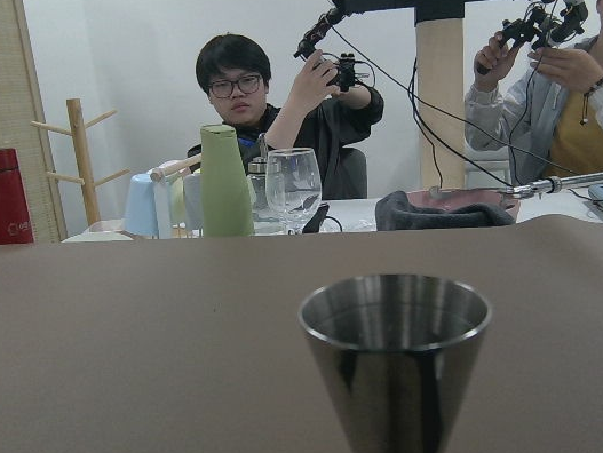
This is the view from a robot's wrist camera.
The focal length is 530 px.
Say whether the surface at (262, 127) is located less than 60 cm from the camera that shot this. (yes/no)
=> No.
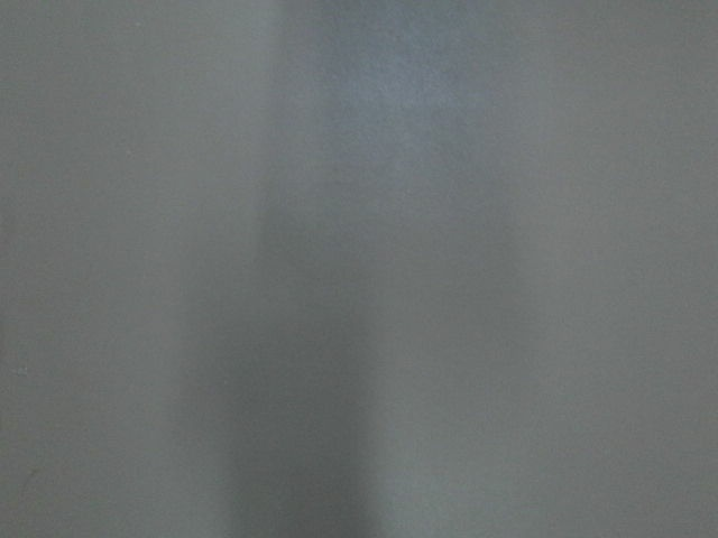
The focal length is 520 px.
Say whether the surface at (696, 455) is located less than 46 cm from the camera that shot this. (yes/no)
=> Yes.
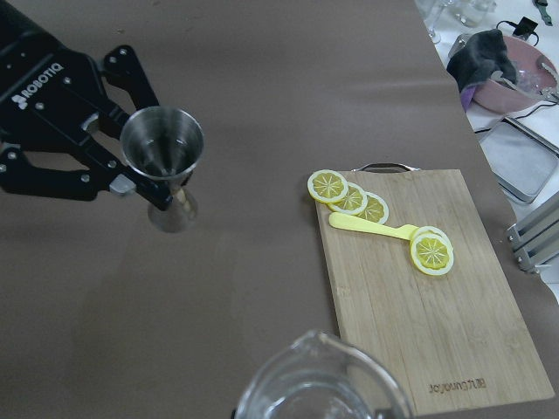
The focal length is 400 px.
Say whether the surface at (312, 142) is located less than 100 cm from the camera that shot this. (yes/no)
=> Yes.
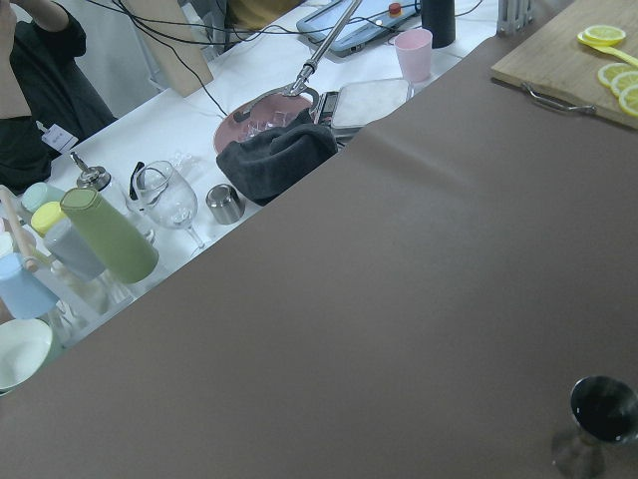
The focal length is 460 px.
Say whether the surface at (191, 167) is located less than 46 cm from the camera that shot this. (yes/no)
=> No.
